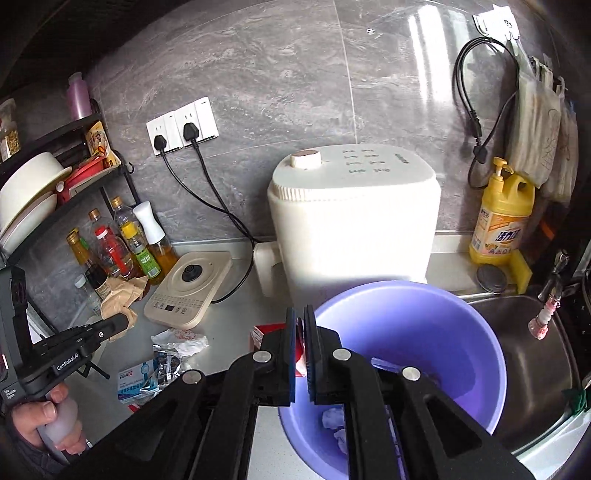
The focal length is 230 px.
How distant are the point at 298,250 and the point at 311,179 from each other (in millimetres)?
76

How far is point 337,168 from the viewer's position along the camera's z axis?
0.235 m

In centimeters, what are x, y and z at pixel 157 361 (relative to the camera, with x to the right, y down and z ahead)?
(-24.4, 19.1, 31.3)

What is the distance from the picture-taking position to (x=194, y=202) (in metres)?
0.497

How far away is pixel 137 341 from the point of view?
389mm

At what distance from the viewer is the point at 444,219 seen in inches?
16.63

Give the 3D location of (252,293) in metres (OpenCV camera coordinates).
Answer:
(-0.091, 0.085, 0.466)

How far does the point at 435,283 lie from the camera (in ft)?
1.305

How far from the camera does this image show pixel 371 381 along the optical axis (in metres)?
0.061

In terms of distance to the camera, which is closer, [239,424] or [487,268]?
[239,424]

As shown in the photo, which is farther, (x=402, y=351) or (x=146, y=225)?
(x=146, y=225)

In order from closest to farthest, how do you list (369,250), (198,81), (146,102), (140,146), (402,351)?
1. (369,250)
2. (402,351)
3. (198,81)
4. (146,102)
5. (140,146)

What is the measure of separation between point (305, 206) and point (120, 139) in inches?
21.95

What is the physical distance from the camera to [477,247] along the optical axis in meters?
0.377

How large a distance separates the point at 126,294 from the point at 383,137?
0.448 metres

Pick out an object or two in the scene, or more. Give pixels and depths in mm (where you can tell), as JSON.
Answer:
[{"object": "purple bin", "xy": [461, 332], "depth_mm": 172}, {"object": "red wrapper", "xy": [299, 354]}]

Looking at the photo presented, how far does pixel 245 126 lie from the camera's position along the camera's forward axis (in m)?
0.374

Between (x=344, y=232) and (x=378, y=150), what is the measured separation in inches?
6.34
